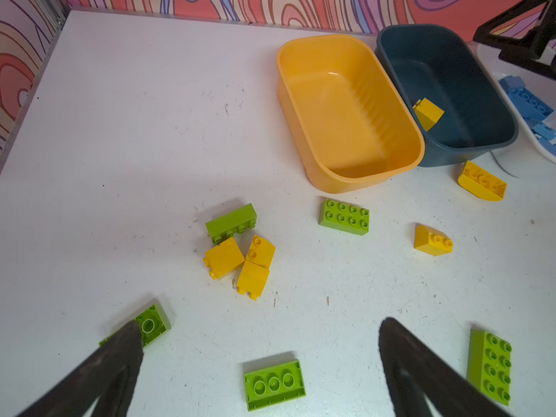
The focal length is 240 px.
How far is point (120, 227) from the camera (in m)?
0.316
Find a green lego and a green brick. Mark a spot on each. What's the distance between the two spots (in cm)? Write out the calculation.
Green lego: at (489, 364), depth ≈ 27.4 cm
Green brick: at (275, 385), depth ≈ 26.1 cm
Gap in the image plane ≈ 25.0 cm
Depth gap = 27.4 − 26.1 = 1.3 cm
Straight-line distance = √(gap in the image plane² + depth gap²) = √(25.0² + 1.3²) = 25.0 cm
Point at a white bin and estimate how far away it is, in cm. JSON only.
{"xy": [525, 159], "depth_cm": 36.2}
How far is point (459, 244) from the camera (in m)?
0.347
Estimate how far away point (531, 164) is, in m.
0.361
